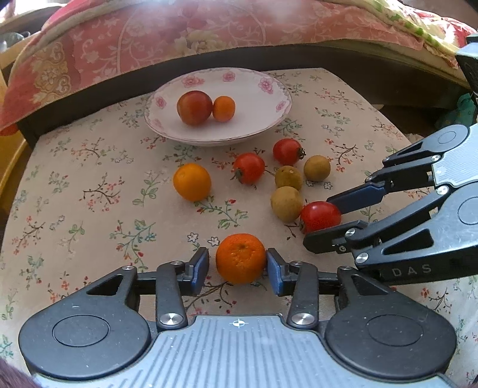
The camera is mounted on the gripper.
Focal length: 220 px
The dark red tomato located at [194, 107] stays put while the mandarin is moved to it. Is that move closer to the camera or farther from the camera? farther
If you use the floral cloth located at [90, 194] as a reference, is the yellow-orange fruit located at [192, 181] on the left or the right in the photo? right
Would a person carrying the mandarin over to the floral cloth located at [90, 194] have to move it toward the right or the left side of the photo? left
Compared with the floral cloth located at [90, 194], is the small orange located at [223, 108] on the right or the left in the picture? right
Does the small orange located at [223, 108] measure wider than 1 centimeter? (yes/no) yes
